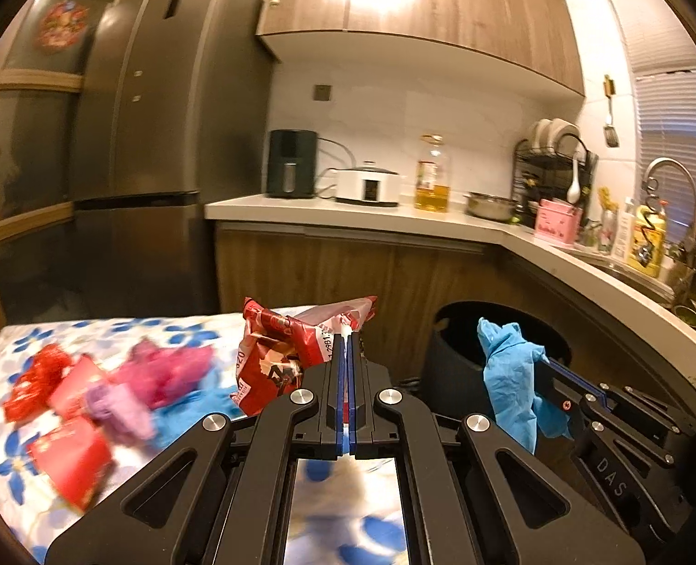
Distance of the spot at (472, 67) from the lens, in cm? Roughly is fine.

Its depth is about 92 cm.

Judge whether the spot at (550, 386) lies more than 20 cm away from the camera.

No.

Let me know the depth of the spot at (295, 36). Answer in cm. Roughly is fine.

Close to 80 cm.

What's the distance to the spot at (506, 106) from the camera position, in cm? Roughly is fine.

Estimated at 111 cm.

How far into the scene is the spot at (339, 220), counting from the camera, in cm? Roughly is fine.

That's 82 cm.

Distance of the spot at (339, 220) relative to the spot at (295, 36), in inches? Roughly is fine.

Estimated: 33 in.

